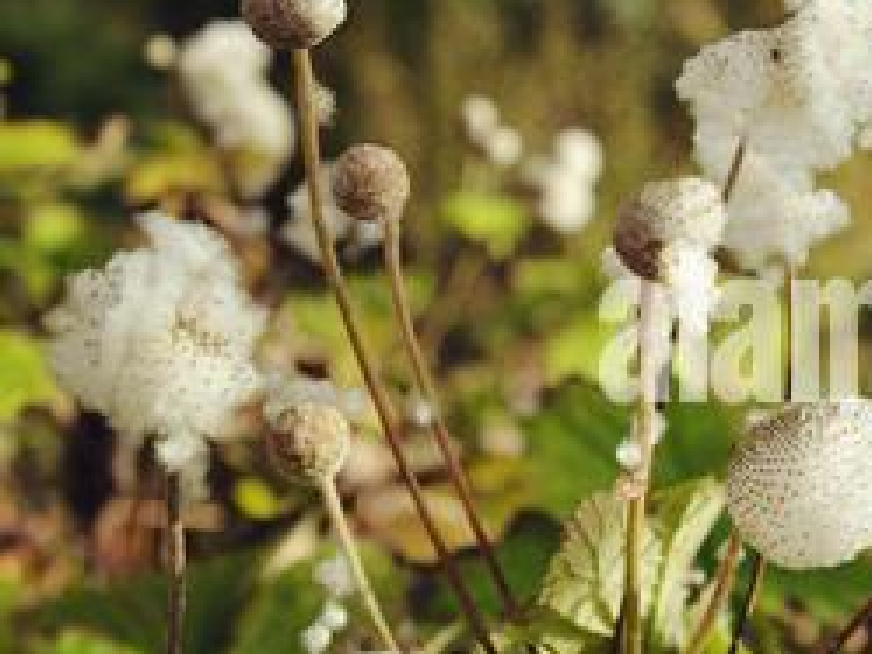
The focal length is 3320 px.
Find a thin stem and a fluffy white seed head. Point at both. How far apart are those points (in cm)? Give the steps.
Thin stem: pixel (383, 400), depth ~ 31.8 cm
Fluffy white seed head: pixel (162, 344), depth ~ 30.0 cm
Offset across the image ~ 1.9 cm
Depth offset = 31.8 - 30.0 = 1.8 cm
Distance = sqrt(offset across the image**2 + depth offset**2) = sqrt(1.9**2 + 1.8**2) = 2.6 cm
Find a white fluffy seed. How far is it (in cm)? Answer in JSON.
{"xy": [817, 484], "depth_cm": 29.9}
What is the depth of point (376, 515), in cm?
45.4
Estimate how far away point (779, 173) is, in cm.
33.5
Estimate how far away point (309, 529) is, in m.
0.44
